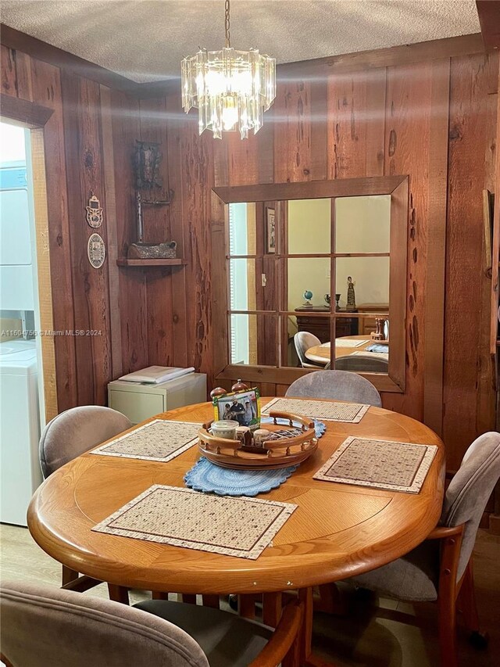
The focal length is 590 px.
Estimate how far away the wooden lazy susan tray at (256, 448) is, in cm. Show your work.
Edges: (200, 453), (315, 433)
Physical size ≈ 35.2 cm
Size in the image = √((315 - 200)² + (453 - 433)²) = 117 px
Distance from the camera = focal length · physical size / size in the image = 590 · 35.2 / 117 = 177.5 cm
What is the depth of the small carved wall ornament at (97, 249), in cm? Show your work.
Edges: (96, 232), (96, 269)
Physical size ≈ 20.6 cm
Size in the image = 269 - 232 = 37 px
Distance from the camera = focal length · physical size / size in the image = 590 · 20.6 / 37 = 328.5 cm
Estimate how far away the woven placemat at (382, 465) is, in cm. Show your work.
Edges: (324, 463), (427, 475)
Physical size ≈ 31.2 cm
Size in the image = √((427 - 324)² + (475 - 463)²) = 104 px
Distance from the camera = focal length · physical size / size in the image = 590 · 31.2 / 104 = 177.0 cm
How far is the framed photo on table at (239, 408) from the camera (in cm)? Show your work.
Edges: (213, 408), (259, 408)
Physical size ≈ 15.0 cm
Size in the image = 259 - 213 = 46 px
Distance from the camera = focal length · physical size / size in the image = 590 · 15.0 / 46 = 192.4 cm
